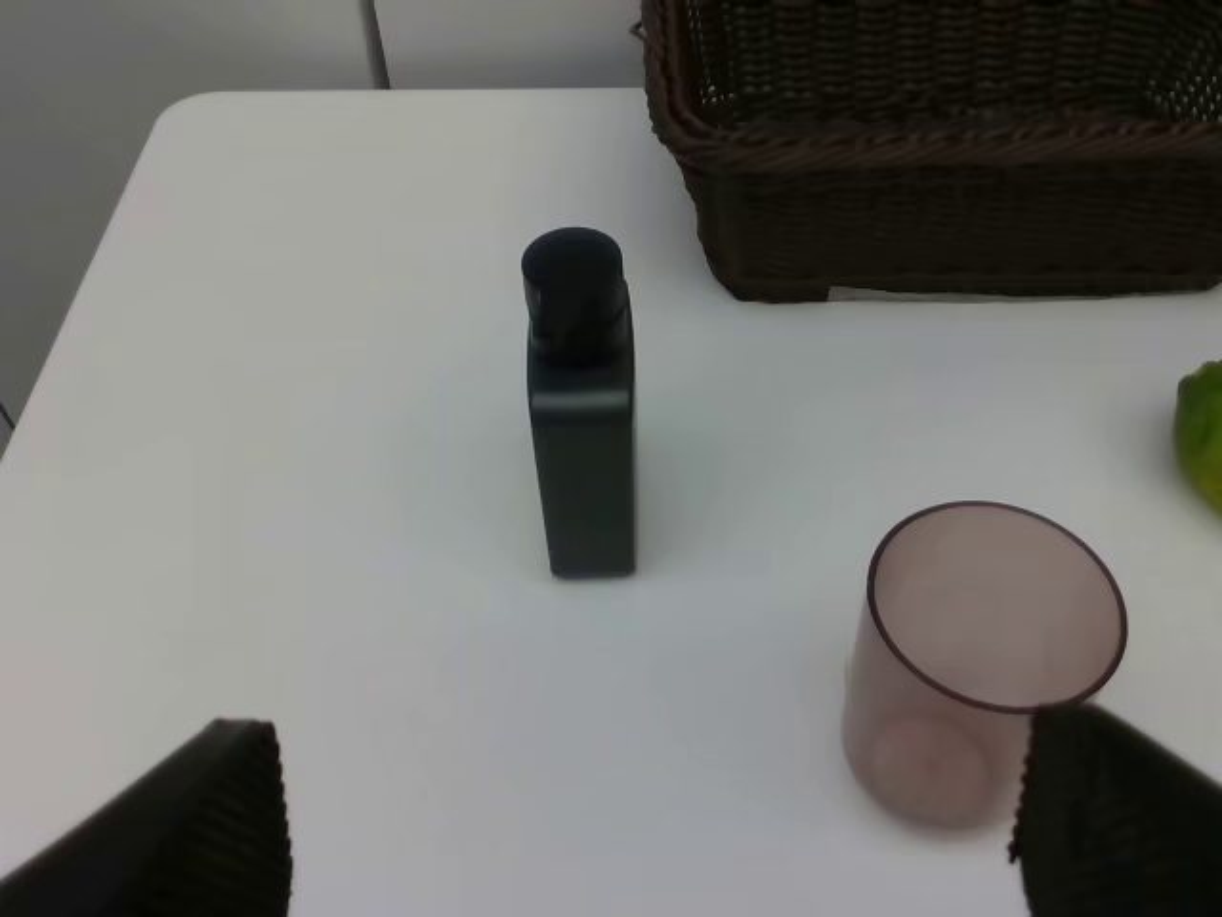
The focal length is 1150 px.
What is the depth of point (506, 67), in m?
0.658
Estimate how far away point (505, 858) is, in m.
0.369
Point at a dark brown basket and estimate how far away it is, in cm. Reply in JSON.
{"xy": [1020, 148], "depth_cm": 44.1}
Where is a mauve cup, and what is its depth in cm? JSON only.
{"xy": [995, 619], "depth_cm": 35.1}
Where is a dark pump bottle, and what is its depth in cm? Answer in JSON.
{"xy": [579, 352], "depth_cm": 35.1}
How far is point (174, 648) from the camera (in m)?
0.421
